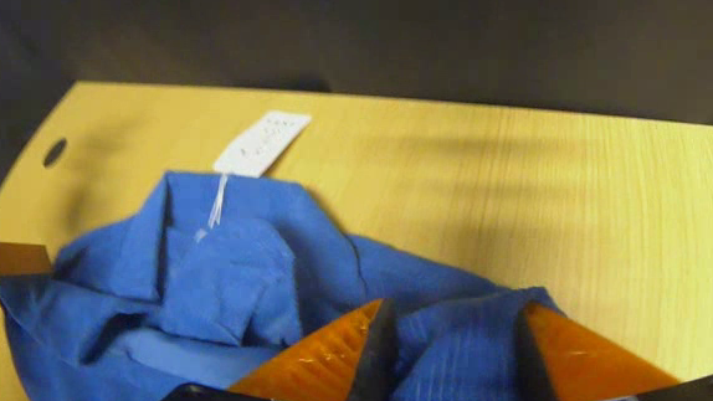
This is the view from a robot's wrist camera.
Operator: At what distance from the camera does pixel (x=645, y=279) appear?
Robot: About 18.3cm from the camera.
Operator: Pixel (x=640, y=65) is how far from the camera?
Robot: 20.4cm.
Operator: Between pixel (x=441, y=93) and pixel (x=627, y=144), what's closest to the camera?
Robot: Pixel (x=627, y=144).
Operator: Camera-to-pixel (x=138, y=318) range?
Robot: Estimated at 26.6cm.
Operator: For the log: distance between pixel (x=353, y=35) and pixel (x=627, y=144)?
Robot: Looks like 22.5cm.
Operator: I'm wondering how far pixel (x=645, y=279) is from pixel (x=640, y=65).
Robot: About 16.3cm.
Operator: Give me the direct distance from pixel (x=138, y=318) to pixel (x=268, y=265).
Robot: About 13.3cm apart.
